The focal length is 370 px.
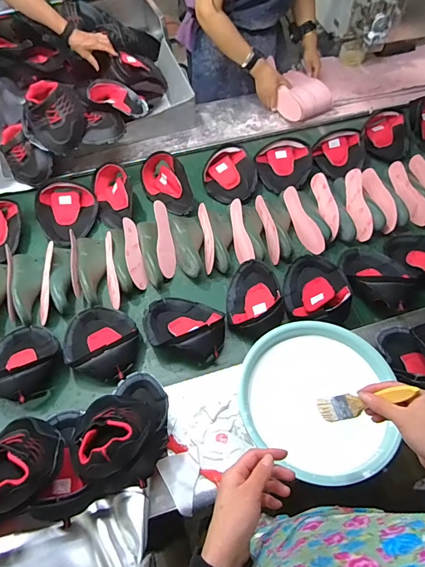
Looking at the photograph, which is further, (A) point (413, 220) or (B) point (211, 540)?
(A) point (413, 220)

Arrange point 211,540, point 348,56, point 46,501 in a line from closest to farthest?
point 211,540, point 46,501, point 348,56

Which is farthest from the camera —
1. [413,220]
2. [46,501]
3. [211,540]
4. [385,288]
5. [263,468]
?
[413,220]

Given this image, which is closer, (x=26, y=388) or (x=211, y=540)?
(x=211, y=540)

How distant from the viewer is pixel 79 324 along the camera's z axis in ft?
3.021

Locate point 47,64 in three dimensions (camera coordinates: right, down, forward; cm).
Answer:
(-60.1, -79.7, 134.5)

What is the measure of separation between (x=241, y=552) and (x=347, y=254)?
0.832 m

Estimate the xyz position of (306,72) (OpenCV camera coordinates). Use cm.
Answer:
(35.2, -78.9, 138.0)

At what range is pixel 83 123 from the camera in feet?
3.649

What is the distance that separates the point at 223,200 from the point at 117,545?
91.3cm

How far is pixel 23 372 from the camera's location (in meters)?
0.803

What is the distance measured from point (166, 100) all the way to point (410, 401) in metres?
1.288

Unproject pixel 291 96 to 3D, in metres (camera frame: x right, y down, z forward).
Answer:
(0.274, -0.652, 1.288)

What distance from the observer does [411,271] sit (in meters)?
0.996

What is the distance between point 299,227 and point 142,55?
910mm

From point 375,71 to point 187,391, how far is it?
1439mm

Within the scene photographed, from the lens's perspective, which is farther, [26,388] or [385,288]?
[385,288]

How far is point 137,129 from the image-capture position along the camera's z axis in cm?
123.8

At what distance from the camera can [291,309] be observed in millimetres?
980

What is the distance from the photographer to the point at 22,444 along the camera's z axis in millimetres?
650

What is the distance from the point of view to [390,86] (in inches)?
55.56

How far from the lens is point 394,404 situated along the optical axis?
0.474m

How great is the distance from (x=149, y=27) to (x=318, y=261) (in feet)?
4.192
